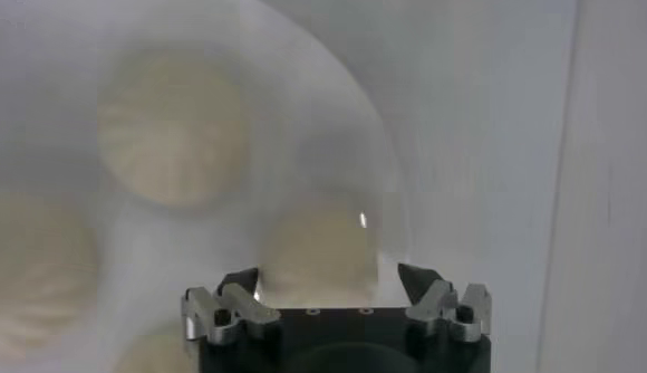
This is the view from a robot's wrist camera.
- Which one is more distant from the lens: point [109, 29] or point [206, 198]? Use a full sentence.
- When point [109, 29] and point [206, 198] are compared by camera distance, the farther is point [206, 198].
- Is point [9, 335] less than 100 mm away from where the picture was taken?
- no
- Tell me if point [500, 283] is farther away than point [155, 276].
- yes
